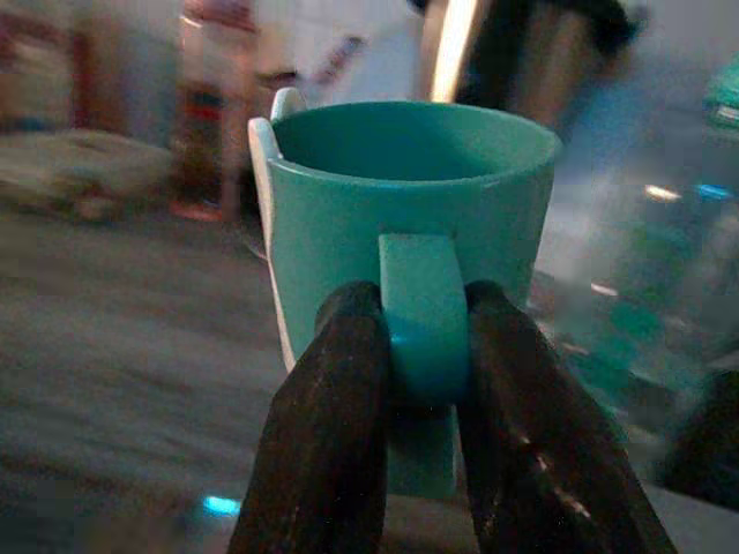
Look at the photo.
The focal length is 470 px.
Along the viewing direction, how far away is the teal mug at <405, 242>? Reply in plain English.
I'd say 3.6 inches.
How far apart, point to point, are the teal mug at <405, 242> and the spot at <169, 455>? Reply in plain English.
Close to 6.8 inches.
Find the depth of the spot at <559, 392>. Reply in plain English.
Around 2.4 inches.
Tell me the distance between the camera and the spot at <162, 344>. Reply in plain English.
10.9 inches from the camera.
Which has the larger distance to the camera, the spot at <178, 356> or the spot at <169, 455>? Reply in plain English.
It's the spot at <178, 356>.
depth from camera for the spot at <83, 413>
Reply in plain English.
The depth is 8.6 inches.
The spot at <681, 499>: less than 6 inches from camera?
no
